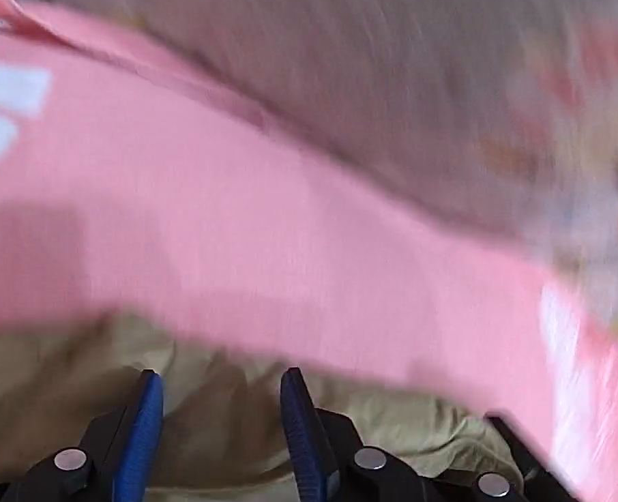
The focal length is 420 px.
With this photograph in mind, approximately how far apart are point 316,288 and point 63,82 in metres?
0.172

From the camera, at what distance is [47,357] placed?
0.122 m

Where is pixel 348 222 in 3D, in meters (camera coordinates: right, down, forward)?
(0.025, -0.018, 0.267)

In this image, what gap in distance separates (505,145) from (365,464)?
0.199m

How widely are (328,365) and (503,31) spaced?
178 millimetres

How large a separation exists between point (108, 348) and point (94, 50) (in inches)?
6.52

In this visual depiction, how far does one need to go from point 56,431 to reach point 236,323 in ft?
0.316

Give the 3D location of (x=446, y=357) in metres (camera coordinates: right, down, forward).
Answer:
(0.095, 0.069, 0.268)

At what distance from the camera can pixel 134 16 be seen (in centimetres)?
19.0

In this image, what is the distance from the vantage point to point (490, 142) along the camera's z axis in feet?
0.712

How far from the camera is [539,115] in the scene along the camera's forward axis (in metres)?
0.185

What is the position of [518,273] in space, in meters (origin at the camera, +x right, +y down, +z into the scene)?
(0.219, 0.021, 0.397)

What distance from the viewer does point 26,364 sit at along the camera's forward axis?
11.5 centimetres

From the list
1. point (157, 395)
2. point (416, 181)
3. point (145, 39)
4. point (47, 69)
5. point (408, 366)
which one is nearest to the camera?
point (157, 395)

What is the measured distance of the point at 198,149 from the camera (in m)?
0.214

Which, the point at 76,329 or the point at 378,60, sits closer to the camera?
the point at 76,329

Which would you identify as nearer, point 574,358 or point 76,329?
point 76,329

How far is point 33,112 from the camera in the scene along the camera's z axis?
0.158 m

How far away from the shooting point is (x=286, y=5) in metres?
0.168

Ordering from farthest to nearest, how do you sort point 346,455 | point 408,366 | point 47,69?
point 408,366
point 47,69
point 346,455

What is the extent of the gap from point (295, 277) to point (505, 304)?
245 mm

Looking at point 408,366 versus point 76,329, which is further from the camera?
point 408,366

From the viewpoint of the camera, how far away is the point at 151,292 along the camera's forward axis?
0.168 meters
